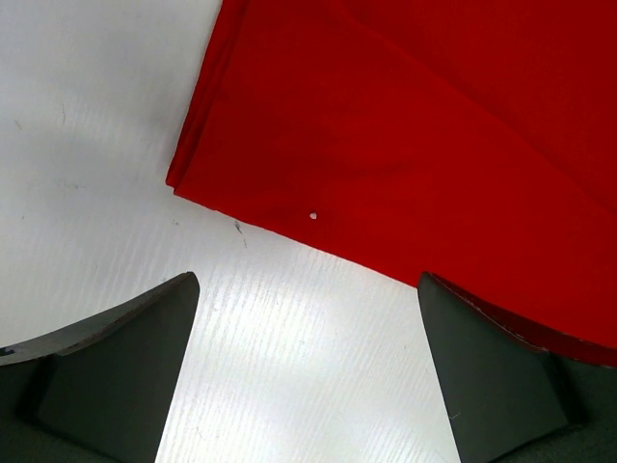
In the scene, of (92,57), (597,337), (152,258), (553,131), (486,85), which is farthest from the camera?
(597,337)

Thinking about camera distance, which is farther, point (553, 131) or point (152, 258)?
point (553, 131)

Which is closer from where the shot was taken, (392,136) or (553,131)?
(392,136)

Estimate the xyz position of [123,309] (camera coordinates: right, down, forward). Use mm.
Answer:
(-51, 20, 103)

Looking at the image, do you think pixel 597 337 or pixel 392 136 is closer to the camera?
pixel 392 136

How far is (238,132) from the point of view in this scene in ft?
0.641

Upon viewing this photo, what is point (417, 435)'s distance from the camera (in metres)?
0.287

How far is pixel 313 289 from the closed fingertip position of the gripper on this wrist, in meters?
0.086

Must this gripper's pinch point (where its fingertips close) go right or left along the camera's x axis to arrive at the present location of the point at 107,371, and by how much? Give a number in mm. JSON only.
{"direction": "left", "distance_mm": 44}

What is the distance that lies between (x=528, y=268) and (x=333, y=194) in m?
0.161

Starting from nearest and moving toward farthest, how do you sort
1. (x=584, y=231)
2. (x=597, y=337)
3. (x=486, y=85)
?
(x=486, y=85), (x=584, y=231), (x=597, y=337)

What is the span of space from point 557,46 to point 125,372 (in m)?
0.292

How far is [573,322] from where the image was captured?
296 millimetres

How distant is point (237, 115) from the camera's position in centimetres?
19.4

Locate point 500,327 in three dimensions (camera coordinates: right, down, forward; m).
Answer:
(0.045, 0.021, 0.089)

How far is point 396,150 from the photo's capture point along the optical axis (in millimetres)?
223

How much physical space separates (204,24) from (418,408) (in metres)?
0.284

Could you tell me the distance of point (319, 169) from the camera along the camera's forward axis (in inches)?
8.39

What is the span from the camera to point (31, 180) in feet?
0.596

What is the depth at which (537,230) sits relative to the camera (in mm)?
265

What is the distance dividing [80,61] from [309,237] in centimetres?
14.4

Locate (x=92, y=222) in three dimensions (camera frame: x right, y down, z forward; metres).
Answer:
(-0.112, -0.008, 0.193)

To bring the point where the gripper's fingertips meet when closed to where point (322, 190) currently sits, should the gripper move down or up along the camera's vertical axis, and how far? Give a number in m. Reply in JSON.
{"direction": "up", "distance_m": 0.044}

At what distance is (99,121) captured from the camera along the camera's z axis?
0.183 metres

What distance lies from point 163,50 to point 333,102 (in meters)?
0.089

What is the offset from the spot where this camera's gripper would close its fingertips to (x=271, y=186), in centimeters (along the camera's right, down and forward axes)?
(-2.0, -4.5, 5.8)
